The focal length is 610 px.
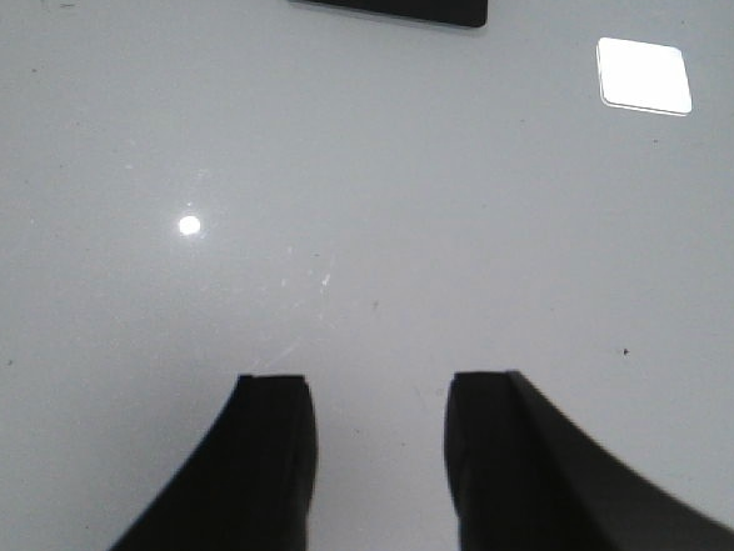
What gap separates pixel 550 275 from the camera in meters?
0.39

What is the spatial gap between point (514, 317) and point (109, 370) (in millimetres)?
232

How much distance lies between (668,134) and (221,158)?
32.3 cm

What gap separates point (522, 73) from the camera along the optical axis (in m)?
0.47

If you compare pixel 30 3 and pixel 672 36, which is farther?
pixel 672 36

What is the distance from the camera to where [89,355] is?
33.9 cm

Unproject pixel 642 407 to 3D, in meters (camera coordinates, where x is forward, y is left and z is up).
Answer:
(0.355, -0.156, -0.075)

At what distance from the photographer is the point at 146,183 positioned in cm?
39.3

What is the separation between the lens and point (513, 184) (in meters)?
0.42

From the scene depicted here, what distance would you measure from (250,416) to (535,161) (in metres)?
0.37

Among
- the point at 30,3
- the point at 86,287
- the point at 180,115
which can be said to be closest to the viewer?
the point at 86,287

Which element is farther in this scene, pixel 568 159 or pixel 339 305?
pixel 568 159

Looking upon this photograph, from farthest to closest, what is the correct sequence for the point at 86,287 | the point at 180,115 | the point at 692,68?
the point at 692,68
the point at 180,115
the point at 86,287

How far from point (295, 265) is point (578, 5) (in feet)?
1.12

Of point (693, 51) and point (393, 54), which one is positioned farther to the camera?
point (693, 51)

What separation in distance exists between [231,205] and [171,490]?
1.059 feet

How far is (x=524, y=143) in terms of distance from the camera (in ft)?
1.44

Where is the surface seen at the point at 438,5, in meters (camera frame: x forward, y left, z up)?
(0.494, -0.058, 0.219)

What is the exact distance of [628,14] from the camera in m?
0.51

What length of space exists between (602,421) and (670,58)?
0.32 m

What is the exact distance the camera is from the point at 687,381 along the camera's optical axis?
1.196 feet

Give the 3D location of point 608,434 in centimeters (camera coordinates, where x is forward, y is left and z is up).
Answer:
(34.6, -13.3, -8.7)

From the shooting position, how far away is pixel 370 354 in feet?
1.16
